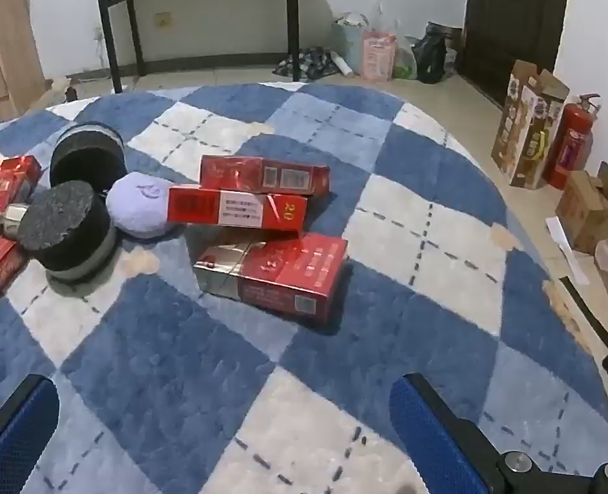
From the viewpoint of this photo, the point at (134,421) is 7.9 inches away.
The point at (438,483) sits 3.4 inches from the camera.
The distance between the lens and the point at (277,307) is 10.1 inches.
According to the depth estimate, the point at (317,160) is 15.2 inches from the camera.
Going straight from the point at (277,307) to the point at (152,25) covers 85.1 inches.
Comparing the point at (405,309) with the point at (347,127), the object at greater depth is the point at (347,127).
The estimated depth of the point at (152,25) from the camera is 72.7 inches.
